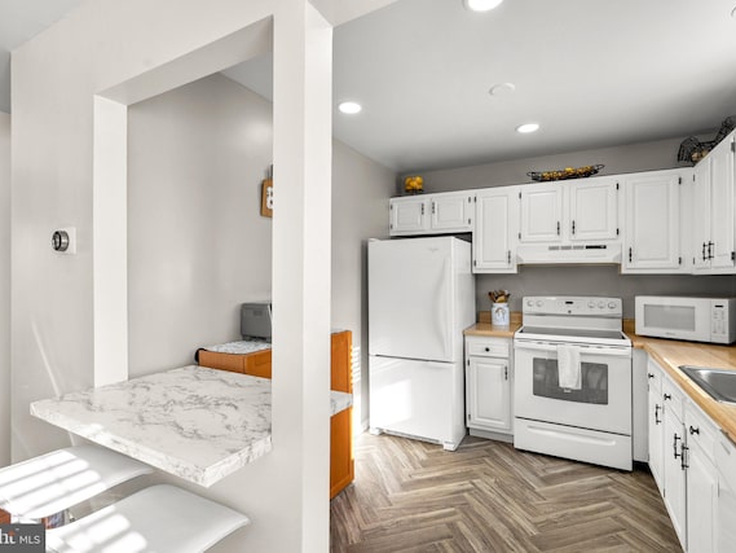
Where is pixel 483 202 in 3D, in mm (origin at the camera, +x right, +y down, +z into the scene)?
(1024, -657, 3462)

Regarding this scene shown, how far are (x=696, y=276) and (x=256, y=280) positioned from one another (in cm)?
327

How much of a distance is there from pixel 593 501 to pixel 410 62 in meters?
2.74

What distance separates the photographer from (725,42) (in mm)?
1767

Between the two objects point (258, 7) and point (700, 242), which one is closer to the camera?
point (258, 7)

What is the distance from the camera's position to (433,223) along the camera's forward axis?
12.0ft

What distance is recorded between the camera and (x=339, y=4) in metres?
1.05

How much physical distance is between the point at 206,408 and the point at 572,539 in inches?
79.1

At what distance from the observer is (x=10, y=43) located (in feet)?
5.65

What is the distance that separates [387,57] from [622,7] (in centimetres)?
99

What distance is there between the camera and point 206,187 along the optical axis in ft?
6.84

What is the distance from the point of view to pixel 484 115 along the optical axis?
2625 millimetres

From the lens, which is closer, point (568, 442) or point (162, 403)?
point (162, 403)

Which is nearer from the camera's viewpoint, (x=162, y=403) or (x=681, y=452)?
(x=162, y=403)

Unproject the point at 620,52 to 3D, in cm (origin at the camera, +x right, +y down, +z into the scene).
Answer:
(121, -107, 186)

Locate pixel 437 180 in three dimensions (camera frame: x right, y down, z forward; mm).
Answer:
(721, -990, 4020)

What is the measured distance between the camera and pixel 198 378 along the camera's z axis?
1676 mm

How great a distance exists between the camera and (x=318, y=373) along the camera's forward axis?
1095mm

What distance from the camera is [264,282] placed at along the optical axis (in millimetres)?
2464

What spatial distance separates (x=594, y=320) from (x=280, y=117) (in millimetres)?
3197

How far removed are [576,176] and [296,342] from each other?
119 inches

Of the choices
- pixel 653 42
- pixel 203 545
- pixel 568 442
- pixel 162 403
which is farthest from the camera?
pixel 568 442

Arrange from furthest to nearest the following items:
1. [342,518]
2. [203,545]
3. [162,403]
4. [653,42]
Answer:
[342,518]
[653,42]
[162,403]
[203,545]
